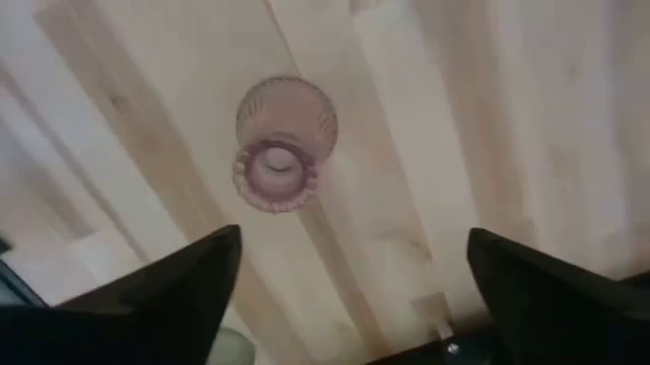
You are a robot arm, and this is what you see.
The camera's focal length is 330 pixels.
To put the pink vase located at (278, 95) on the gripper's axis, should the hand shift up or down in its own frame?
Up.

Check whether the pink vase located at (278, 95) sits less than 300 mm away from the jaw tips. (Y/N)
Y.

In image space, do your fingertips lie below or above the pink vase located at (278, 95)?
Below.

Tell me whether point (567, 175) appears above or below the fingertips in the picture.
Above.

